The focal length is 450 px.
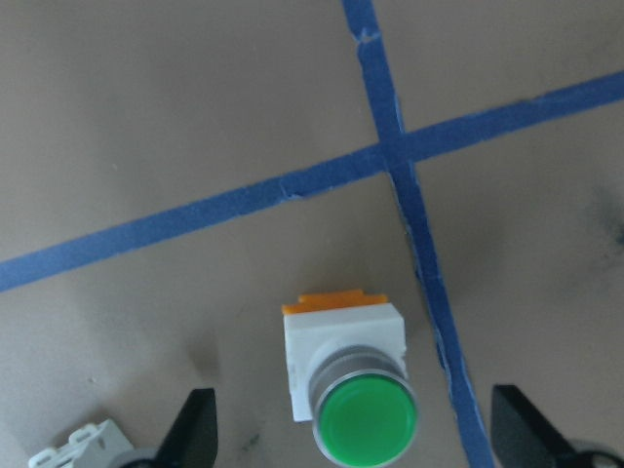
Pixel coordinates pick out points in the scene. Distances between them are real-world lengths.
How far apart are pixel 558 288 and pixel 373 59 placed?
112 mm

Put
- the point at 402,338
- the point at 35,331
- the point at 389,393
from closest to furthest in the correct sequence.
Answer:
1. the point at 389,393
2. the point at 402,338
3. the point at 35,331

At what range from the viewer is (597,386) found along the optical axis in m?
0.18

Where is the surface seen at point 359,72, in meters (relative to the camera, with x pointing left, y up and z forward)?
(-0.014, 0.054, 0.154)

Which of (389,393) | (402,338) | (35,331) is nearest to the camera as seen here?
(389,393)

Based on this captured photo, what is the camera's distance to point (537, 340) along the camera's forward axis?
0.18 meters

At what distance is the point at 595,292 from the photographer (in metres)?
0.18

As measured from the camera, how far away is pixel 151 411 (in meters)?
0.17

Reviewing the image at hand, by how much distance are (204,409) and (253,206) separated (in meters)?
0.07

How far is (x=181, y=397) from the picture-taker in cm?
16.9

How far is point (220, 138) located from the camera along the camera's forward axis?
154 mm

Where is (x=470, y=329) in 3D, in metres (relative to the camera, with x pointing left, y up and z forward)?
(-0.059, -0.038, 0.175)

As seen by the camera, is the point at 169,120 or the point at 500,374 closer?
the point at 169,120

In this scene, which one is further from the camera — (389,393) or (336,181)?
(336,181)

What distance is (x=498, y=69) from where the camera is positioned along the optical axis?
6.23 inches

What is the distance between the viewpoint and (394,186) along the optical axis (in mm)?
162

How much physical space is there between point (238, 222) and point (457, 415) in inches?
4.58

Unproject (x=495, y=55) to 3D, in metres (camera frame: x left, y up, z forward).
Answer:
(-0.062, 0.062, 0.157)

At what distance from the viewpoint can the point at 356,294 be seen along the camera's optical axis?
16.4 cm

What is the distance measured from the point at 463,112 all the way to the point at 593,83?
4.9 cm

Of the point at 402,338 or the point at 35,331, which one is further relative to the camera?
the point at 35,331

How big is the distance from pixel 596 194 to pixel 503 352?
0.229ft

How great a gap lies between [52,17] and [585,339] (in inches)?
8.87
